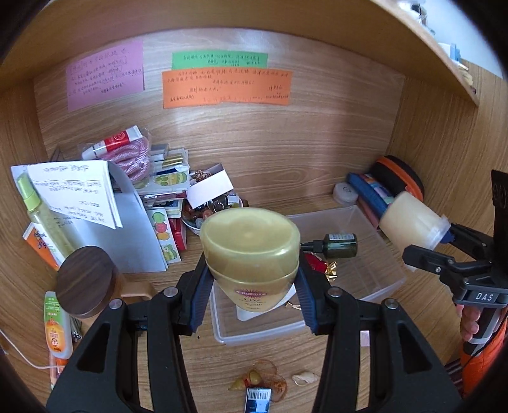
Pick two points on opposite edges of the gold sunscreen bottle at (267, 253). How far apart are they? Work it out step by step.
Actual size ≈ 4.9 cm
Opposite edges: (210, 273), (300, 242)
Size in pixels = √((300 − 210)² + (273 − 242)²) = 95 px
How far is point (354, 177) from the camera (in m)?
0.43
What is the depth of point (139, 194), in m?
0.21
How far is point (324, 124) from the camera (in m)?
0.35
